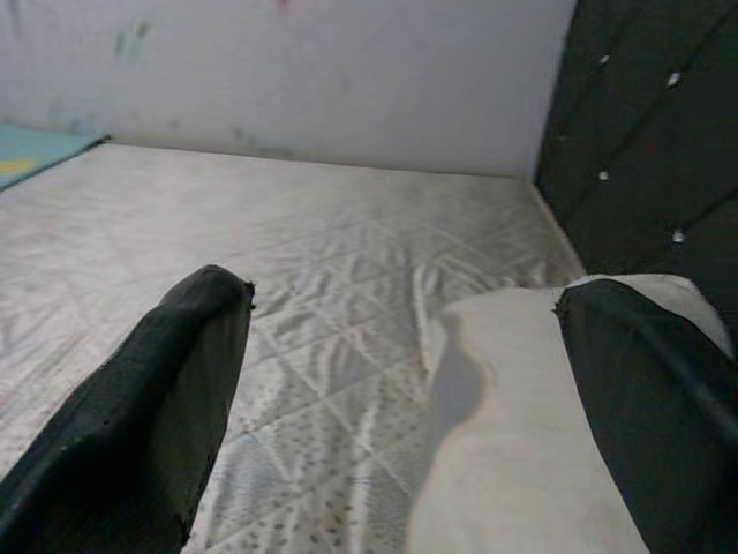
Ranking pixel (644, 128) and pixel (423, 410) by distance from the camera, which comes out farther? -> Pixel (644, 128).
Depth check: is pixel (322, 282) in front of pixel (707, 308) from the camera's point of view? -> No.
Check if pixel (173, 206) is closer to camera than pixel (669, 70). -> No.
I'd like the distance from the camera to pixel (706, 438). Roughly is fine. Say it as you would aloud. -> Six centimetres.
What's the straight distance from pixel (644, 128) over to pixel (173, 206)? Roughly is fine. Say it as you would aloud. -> Ninety centimetres.
